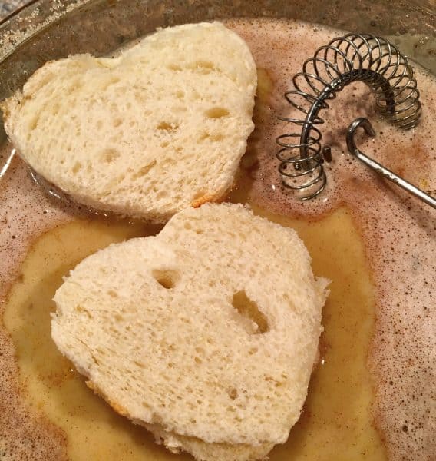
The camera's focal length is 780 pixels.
Question: need distance the coil whisk at (326, 86) to the white bread at (199, 330)
Reply in plain English.
Answer: The distance is about 9.3 cm.

Question: need distance the surface at (365, 197) to the surface at (278, 168)
Reply in plain English.
Answer: The distance is about 3.3 cm.

Question: need distance the surface at (282, 359) to the surface at (213, 153)
Reply in plain English.
Answer: The distance is about 7.2 cm.

Question: What distance separates the coil whisk at (326, 86) from the camera? Reply in plain English.
Answer: The depth is 26.3 cm.

Question: Let me know the depth of the white bread at (199, 330). Reply in plain English.
Answer: I'd estimate 24.4 cm.

Question: I'm checking: the surface at (278, 168) further than 50 cm from the camera? Reply YES or NO.
Answer: NO

